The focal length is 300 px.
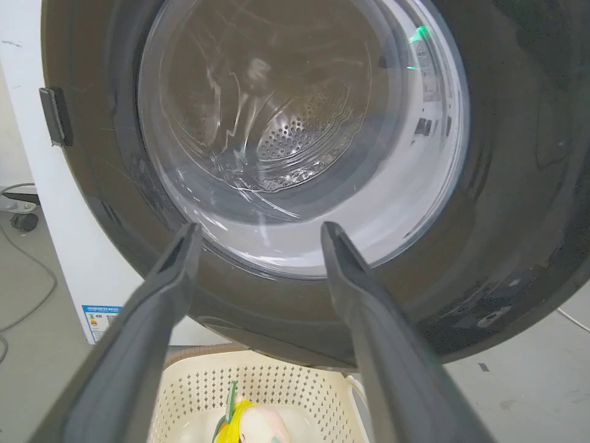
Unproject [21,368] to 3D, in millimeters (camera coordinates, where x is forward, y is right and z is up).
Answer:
(503, -517, -280)

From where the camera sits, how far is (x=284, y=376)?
1.640ft

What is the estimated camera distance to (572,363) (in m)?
0.730

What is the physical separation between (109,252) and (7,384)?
0.349 meters

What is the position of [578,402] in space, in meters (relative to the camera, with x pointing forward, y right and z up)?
(0.645, 0.595, -0.381)

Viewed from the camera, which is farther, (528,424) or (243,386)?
(528,424)

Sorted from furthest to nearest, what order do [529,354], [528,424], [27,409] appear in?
[529,354], [528,424], [27,409]

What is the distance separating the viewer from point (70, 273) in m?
0.438

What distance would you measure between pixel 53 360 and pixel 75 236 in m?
0.316

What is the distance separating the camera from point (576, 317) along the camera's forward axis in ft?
2.835

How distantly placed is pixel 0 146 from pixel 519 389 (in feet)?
4.866

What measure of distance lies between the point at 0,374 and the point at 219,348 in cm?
44.0

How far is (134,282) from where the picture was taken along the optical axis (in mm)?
462

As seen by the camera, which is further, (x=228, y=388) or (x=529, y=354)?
(x=529, y=354)

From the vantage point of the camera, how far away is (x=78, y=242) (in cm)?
41.0

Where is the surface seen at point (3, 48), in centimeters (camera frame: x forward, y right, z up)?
(26.5, -30.5, 18.2)

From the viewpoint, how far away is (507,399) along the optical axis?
0.635 metres

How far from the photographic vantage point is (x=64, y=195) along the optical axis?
36.5cm

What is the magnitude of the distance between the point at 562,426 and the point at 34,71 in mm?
1030

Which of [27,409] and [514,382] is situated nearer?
[27,409]

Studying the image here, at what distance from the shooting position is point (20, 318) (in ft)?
1.913

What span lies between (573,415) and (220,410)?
0.707 m

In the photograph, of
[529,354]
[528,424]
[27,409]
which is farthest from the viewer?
[529,354]
